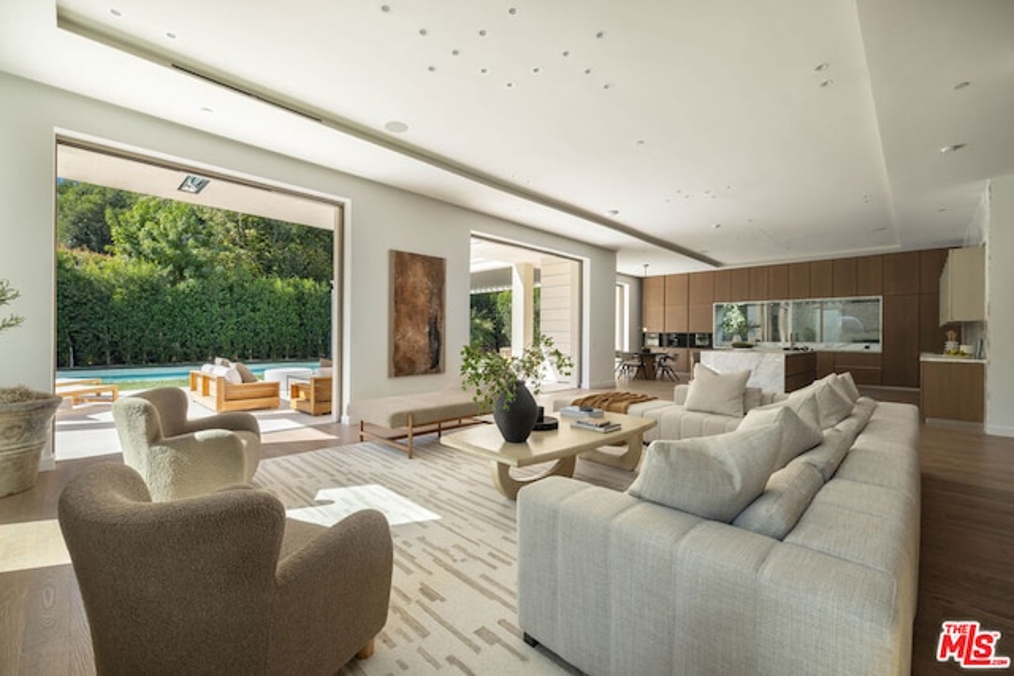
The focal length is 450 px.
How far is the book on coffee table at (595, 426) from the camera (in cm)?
343.8
